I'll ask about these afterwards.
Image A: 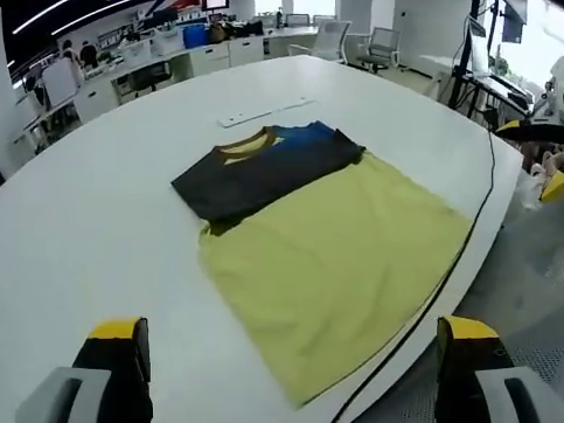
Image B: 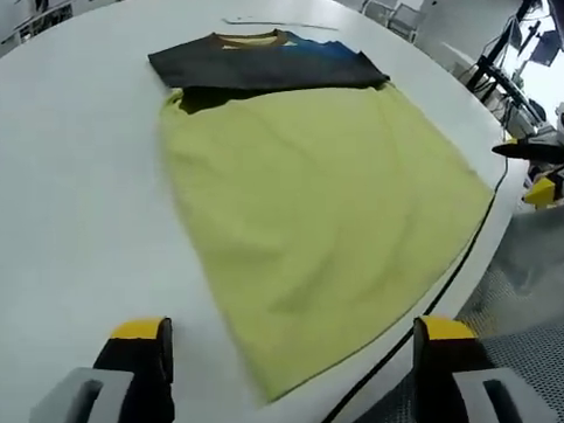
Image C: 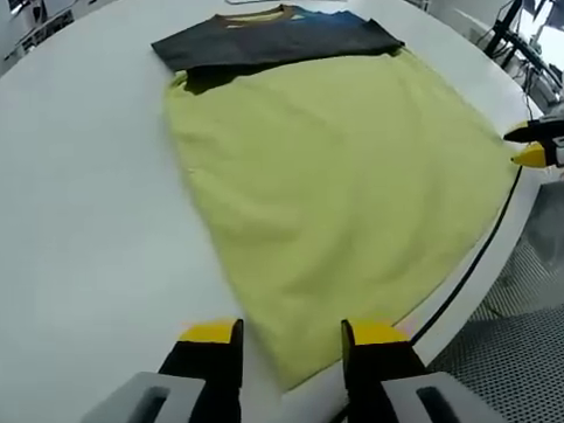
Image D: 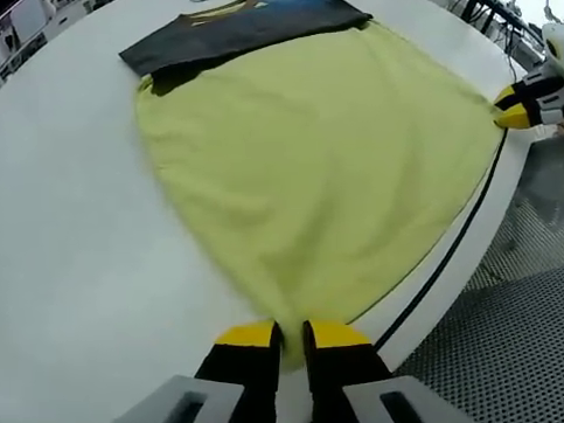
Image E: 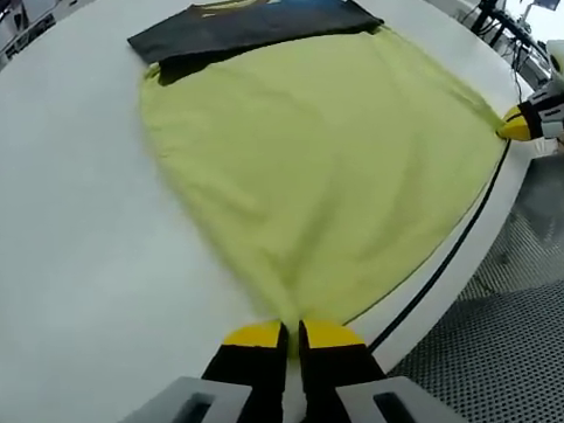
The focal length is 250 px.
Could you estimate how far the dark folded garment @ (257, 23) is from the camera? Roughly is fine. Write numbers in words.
Two hundred forty-two millimetres.
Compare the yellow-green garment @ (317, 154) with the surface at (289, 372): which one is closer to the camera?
The surface at (289, 372).
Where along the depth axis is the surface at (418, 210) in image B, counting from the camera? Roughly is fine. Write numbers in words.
Two hundred five millimetres.
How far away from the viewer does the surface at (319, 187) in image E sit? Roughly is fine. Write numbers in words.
One hundred fifty-one millimetres.
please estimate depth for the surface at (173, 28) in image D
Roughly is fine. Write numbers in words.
Two hundred fifty-seven millimetres.
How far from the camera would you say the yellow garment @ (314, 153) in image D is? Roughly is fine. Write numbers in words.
One hundred sixty-two millimetres.
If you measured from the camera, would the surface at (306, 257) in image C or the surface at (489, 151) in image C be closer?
The surface at (306, 257) in image C.
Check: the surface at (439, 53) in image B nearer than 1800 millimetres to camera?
No.
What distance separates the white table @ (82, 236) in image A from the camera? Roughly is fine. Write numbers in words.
Three hundred thirty-four millimetres.
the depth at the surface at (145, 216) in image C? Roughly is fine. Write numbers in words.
One hundred forty-three millimetres.
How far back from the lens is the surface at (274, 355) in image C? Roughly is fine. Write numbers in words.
One hundred twelve millimetres.
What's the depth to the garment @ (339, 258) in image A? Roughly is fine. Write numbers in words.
Two hundred ninety-six millimetres.
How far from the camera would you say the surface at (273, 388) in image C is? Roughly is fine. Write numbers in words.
One hundred five millimetres.
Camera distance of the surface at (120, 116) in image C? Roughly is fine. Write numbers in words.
One hundred eighty-four millimetres.
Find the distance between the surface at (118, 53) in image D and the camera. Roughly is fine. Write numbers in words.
Two hundred thirty-two millimetres.
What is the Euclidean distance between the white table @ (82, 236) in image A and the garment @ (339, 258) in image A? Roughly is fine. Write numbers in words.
Four hundred thirty-three millimetres.
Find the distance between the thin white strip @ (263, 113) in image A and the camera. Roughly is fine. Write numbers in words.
Five hundred ninety-eight millimetres.
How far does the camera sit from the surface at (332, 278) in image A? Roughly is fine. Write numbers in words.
Two hundred seventy-seven millimetres.
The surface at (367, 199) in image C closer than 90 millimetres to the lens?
No.
